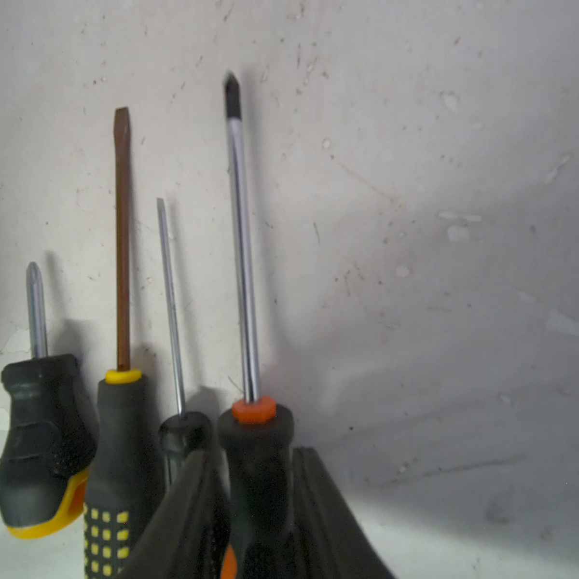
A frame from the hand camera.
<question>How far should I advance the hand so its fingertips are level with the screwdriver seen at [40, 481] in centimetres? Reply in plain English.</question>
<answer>In the gripper's forward direction, the gap from the tips to the screwdriver seen at [40, 481] measures 1.3cm.</answer>
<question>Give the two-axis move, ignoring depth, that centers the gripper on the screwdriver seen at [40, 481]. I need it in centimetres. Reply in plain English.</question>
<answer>To center the screwdriver seen at [40, 481] on the tool axis, the gripper moves 7.7cm to the left and 2.5cm down.</answer>
